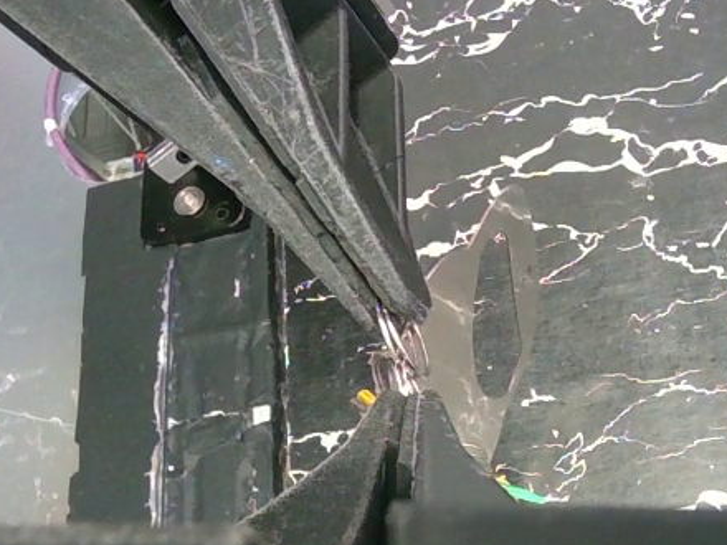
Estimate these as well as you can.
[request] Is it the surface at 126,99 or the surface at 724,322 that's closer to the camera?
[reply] The surface at 126,99
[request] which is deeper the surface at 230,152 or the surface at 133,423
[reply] The surface at 133,423
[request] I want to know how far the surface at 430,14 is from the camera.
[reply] 0.468 metres
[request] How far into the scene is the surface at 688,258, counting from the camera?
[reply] 0.350 metres
